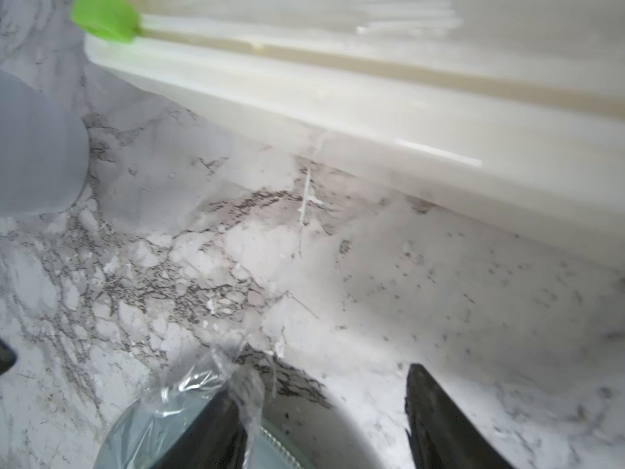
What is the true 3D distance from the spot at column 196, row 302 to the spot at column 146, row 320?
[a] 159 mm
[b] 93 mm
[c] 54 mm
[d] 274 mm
[c]

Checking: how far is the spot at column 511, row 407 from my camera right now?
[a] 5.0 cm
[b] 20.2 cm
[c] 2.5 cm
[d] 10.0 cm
[d]

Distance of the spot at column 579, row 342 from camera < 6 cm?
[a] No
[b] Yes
[a]

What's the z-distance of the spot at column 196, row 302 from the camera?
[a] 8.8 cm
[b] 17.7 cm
[b]

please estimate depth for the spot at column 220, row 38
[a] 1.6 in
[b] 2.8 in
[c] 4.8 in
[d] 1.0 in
[b]

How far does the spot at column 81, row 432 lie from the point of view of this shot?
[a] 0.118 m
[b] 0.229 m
[b]

